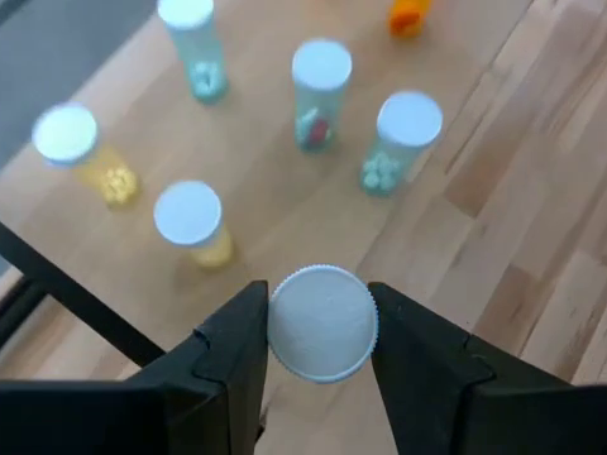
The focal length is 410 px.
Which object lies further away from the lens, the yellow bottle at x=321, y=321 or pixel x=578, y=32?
pixel x=578, y=32
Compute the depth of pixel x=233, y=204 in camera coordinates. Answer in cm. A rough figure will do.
23 cm
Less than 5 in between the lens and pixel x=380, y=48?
no
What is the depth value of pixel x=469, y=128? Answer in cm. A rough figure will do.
42 cm
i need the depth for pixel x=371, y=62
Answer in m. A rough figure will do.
0.26 m
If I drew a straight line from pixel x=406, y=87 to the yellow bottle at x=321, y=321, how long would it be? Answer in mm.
203 mm
